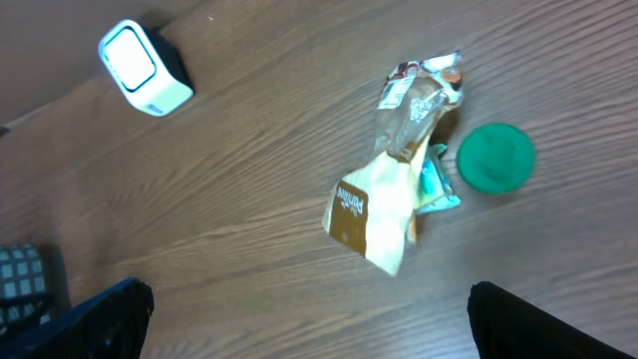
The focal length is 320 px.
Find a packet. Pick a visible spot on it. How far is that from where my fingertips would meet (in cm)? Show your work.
Where the fingertips would meet: at (315, 296), depth ≈ 9.5 cm
Packet: at (375, 199), depth ≈ 30.5 cm
Ahead = object depth - fingertip depth = 30.5 - 9.5 = 21.0 cm
Right of the fingertips ≈ 5.6 cm
Down from the fingertips ≈ -1.4 cm
Straight-line distance = sqrt(ahead^2 + right^2 + down^2) = sqrt(21.0^2 + 5.6^2 + (-1.4)^2) = 21.8 cm
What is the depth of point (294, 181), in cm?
46.6
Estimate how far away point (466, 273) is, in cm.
37.5
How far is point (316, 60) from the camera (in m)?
0.46
